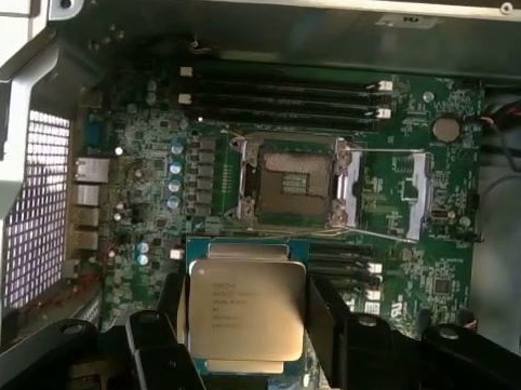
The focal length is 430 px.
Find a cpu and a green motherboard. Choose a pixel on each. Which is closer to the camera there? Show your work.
Cpu: pixel (246, 322), depth: about 14.4 cm
Green motherboard: pixel (428, 260), depth: about 33.4 cm
Comparison: 14.4 < 33.4
Closer: cpu
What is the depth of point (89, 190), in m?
0.309
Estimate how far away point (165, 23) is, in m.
0.242
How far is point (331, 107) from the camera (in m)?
0.330
